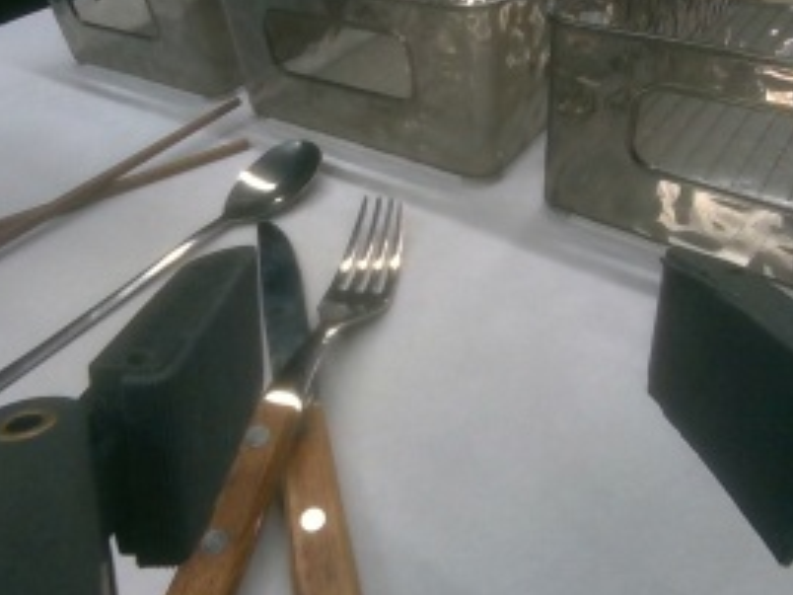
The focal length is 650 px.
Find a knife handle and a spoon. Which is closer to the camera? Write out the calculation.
Knife handle: at (324, 560), depth ≈ 14.5 cm
Spoon: at (276, 179), depth ≈ 27.7 cm
Comparison: 14.5 < 27.7
Answer: knife handle
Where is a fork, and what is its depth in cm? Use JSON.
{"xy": [359, 297], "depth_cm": 22.7}
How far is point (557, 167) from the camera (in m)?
0.242
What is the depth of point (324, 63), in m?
0.312
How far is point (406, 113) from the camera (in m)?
0.275
